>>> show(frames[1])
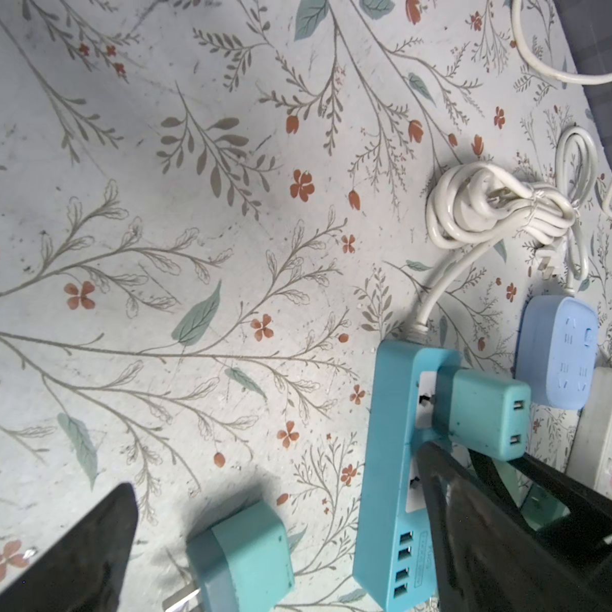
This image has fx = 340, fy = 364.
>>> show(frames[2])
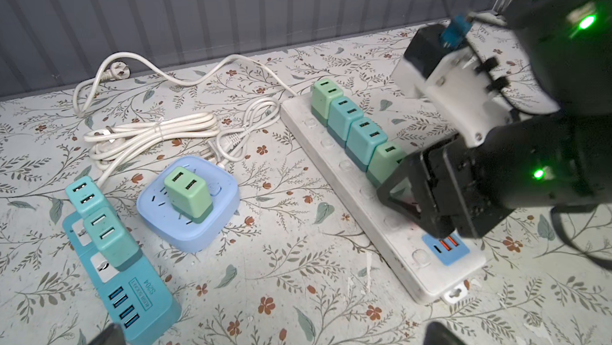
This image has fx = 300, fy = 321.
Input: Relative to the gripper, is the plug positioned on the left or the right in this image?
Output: left
